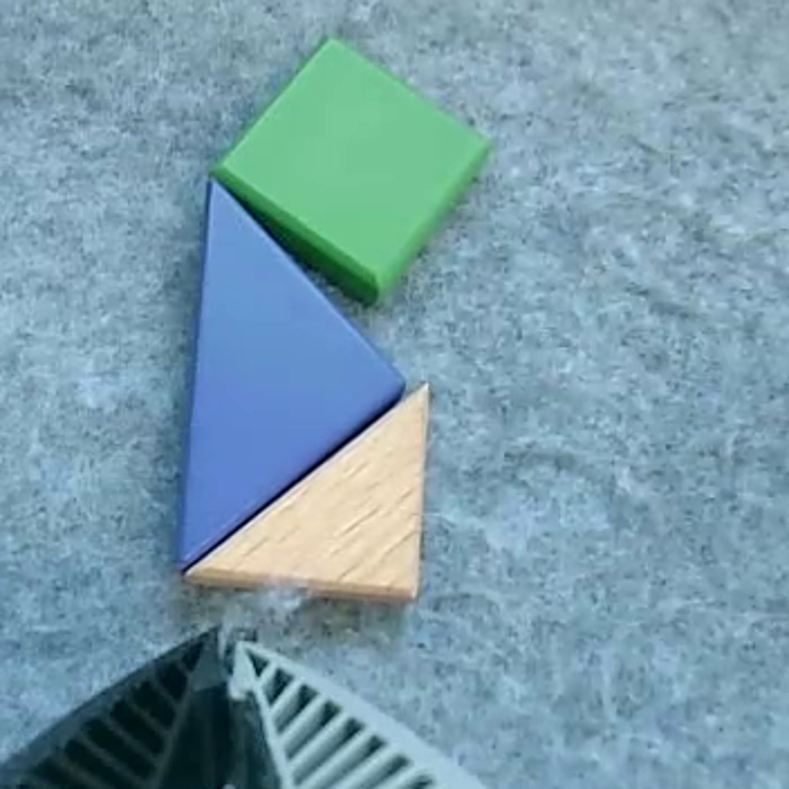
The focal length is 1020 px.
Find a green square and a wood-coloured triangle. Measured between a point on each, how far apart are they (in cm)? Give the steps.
Green square: at (353, 162), depth ≈ 16.9 cm
Wood-coloured triangle: at (339, 530), depth ≈ 15.3 cm
Difference in the image plane ≈ 6.0 cm
Depth difference = 16.9 - 15.3 = 1.6 cm
Straight-line distance = √(difference in the image plane² + depth difference²) = √(6.0² + 1.6²) = 6.2 cm
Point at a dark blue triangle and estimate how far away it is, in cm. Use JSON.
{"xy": [267, 397], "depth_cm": 15.4}
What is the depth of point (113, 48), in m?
0.176
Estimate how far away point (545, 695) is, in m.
0.154
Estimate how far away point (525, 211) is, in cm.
17.6
